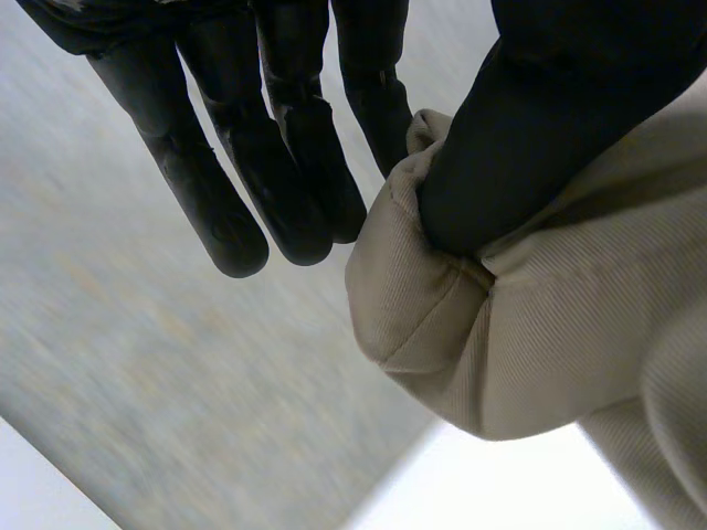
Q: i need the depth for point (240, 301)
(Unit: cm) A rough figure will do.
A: 73
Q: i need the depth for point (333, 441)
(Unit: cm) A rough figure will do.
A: 74
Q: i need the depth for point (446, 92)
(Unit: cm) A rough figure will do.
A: 82
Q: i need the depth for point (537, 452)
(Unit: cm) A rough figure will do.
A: 52
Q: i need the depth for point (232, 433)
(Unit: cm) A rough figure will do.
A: 71
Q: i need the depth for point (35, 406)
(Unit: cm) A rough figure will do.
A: 66
